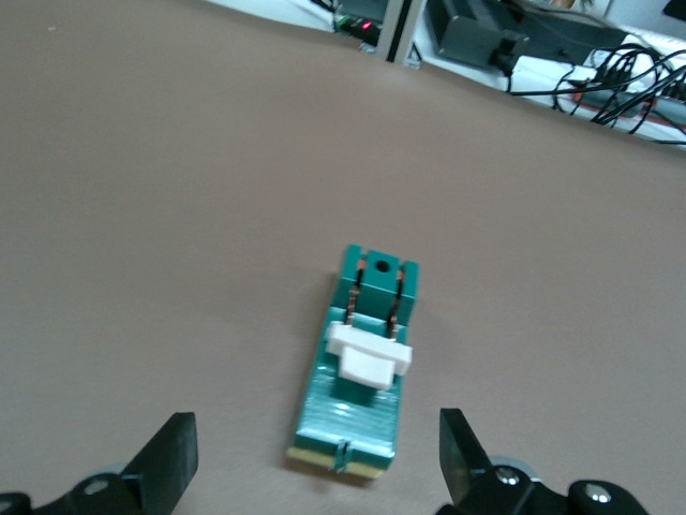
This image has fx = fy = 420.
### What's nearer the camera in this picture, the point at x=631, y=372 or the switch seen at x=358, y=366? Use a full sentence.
The nearer to the camera, of the point at x=631, y=372 and the switch seen at x=358, y=366, is the switch seen at x=358, y=366.

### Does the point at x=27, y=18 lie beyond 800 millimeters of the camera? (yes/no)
no

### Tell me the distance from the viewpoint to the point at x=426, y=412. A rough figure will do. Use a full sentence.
The point at x=426, y=412 lies at roughly 217 millimeters from the camera.

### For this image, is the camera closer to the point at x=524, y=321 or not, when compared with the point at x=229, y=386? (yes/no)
no

